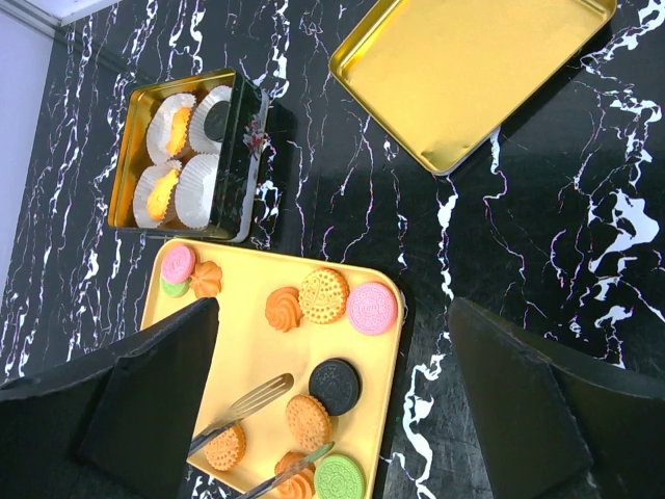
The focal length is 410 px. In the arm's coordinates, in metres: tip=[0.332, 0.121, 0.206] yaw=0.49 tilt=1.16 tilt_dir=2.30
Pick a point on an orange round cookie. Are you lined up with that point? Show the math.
Orange round cookie: at (324, 290)
Where the gripper would land if it went straight down: (455, 327)
Error right in the image ≈ -0.107 m
Error up in the image ≈ 0.035 m
Image right, in the arm's axes = (cos(yaw), sin(yaw)) = (cos(0.49), sin(0.49)) = (0.882, 0.471)
Image up, in the arm's axes = (-sin(yaw), cos(yaw)) = (-0.471, 0.882)
Move = error right × image right + error up × image up = -0.107 × (0.882, 0.471) + 0.035 × (-0.471, 0.882) = (-0.111, -0.020) m
Goal = tip + move = (0.332, 0.121) + (-0.111, -0.020) = (0.221, 0.101) m
Distance to move = √((-0.111)² + (-0.020)²) = 0.113 m
Lined up (within 0.02 m)? 0.113 ≥ 0.02, so no
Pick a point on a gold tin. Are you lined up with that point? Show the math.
Gold tin: at (440, 70)
Where the gripper would land if it went straight down: (455, 327)
Error right in the image ≈ 0.007 m, ignoring height (the point only appears left of the landing spot because of the viewpoint)
Error up in the image ≈ 0.219 m
Image right, in the arm's axes = (cos(yaw), sin(yaw)) = (cos(0.49), sin(0.49)) = (0.882, 0.471)
Image up, in the arm's axes = (-sin(yaw), cos(yaw)) = (-0.471, 0.882)
Move = error right × image right + error up × image up = 0.007 × (0.882, 0.471) + 0.219 × (-0.471, 0.882) = (-0.097, 0.196) m
Goal = tip + move = (0.332, 0.121) + (-0.097, 0.196) = (0.235, 0.317) m
Distance to move = √((-0.097)² + 0.196²) = 0.219 m
Lined up (within 0.02 m)? 0.219 ≥ 0.02, so no
